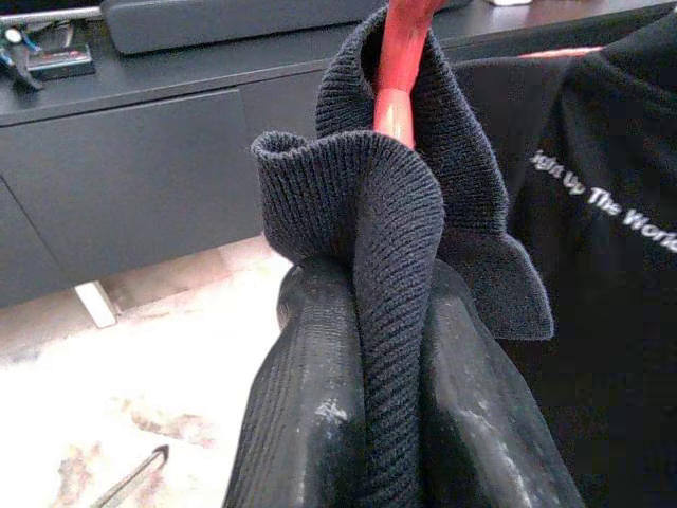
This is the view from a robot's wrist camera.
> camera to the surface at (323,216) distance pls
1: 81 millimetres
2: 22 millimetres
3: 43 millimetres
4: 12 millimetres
1
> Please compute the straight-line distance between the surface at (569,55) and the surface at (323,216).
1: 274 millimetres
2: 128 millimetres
1
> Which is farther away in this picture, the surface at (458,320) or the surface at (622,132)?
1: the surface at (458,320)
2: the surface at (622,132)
2
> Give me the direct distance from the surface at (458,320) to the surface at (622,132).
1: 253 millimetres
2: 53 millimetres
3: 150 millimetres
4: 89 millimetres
1
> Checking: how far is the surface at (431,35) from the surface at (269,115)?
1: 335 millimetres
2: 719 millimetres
2
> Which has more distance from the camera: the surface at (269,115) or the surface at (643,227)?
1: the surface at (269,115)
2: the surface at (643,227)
1
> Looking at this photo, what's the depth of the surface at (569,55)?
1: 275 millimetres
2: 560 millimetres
1
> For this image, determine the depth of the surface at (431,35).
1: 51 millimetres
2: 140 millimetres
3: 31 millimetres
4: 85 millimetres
4
